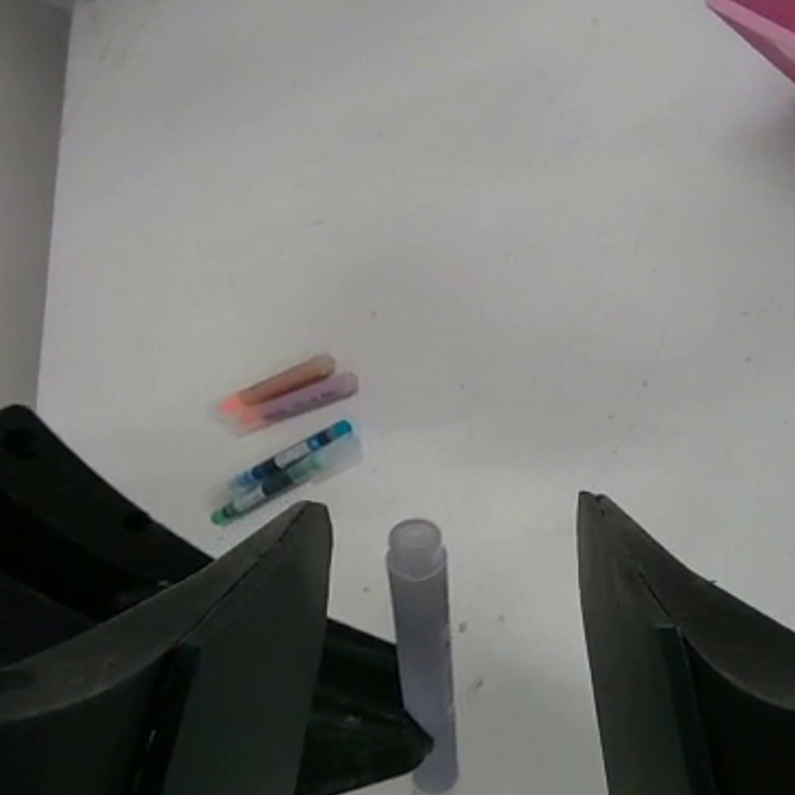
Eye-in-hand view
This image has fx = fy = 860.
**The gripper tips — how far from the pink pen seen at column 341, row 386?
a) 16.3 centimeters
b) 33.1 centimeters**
b

